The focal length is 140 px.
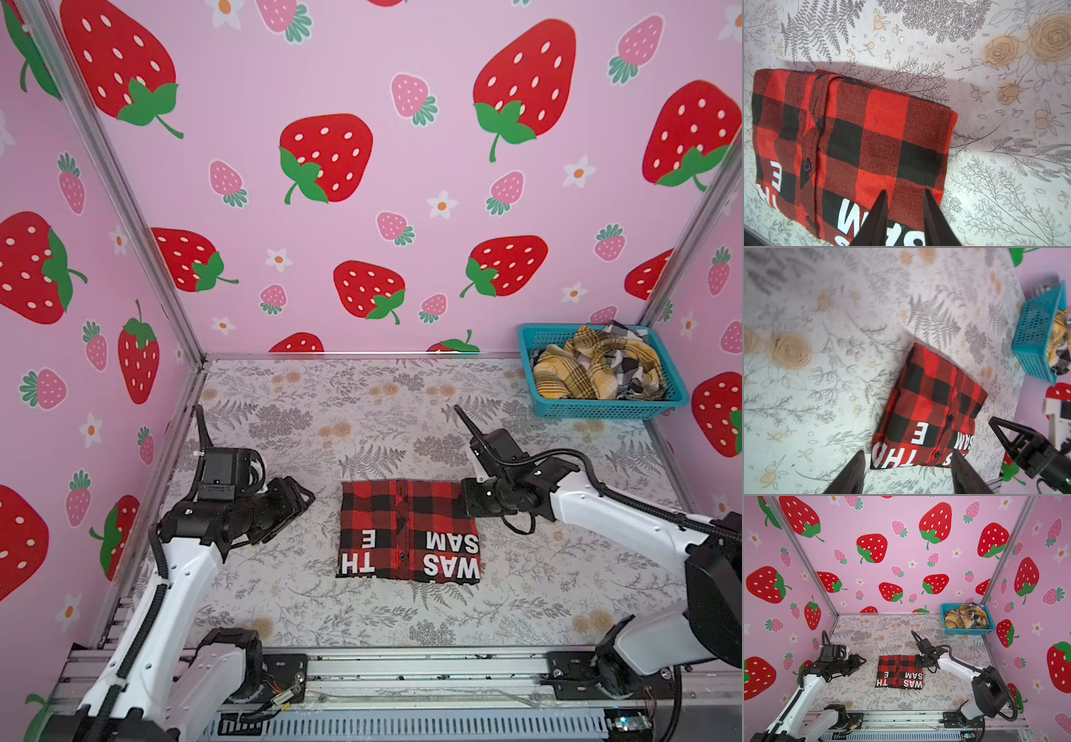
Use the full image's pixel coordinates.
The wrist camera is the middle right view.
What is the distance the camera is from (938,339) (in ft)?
0.955

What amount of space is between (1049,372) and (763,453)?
76.6 cm

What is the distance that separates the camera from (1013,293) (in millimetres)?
474

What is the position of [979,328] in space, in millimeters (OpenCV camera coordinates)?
(190, -105, 373)

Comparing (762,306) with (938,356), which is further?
(938,356)

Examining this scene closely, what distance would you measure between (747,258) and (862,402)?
17.9 cm

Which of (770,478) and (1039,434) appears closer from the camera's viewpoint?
(770,478)

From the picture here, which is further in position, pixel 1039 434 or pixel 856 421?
pixel 1039 434

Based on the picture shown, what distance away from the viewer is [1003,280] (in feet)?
1.379

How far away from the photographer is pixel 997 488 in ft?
2.056

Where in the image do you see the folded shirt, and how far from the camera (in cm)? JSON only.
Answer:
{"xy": [931, 400], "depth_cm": 23.9}

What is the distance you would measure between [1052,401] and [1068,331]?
511 millimetres

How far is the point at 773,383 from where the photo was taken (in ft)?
0.501

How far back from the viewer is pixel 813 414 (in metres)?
0.177

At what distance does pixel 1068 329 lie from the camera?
1.789 feet

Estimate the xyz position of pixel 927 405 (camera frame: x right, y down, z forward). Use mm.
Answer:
(34, 54, 233)

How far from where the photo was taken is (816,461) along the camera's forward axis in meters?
0.185

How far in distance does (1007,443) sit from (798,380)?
376mm
